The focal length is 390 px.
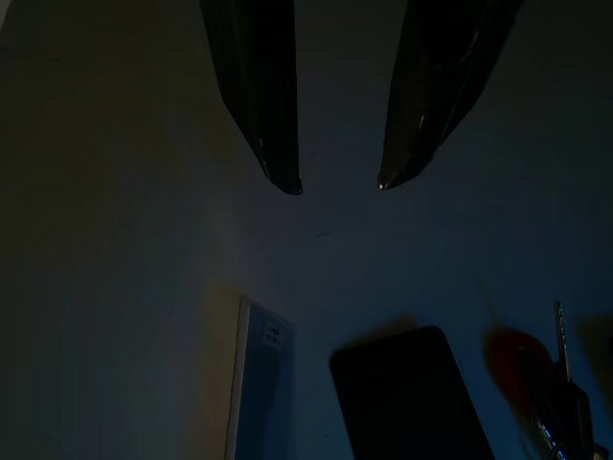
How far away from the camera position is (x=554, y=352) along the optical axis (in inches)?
2.85
